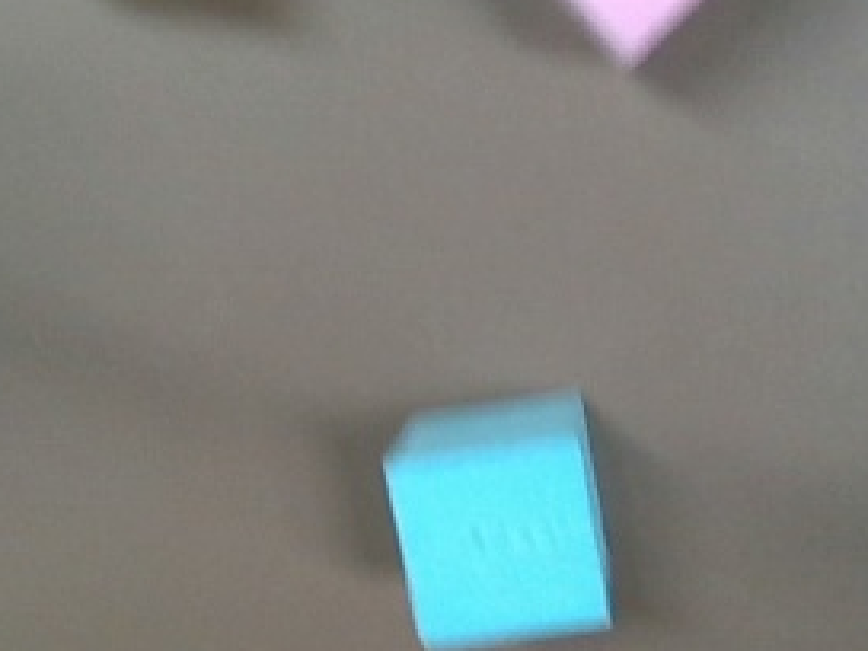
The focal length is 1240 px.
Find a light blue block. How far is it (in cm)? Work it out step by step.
Location: (499, 524)
Edge pixels: (397, 539), (598, 507)
Size in pixels = sqrt((598 - 397)**2 + (539 - 507)**2) = 204 px
Actual size ~ 6.2 cm
Depth = focal length * actual size / size in pixels = 1240 * 6.2 / 204 = 37.7 cm
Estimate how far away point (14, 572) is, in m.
0.46
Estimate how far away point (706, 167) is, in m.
0.41
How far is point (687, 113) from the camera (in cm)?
40.2
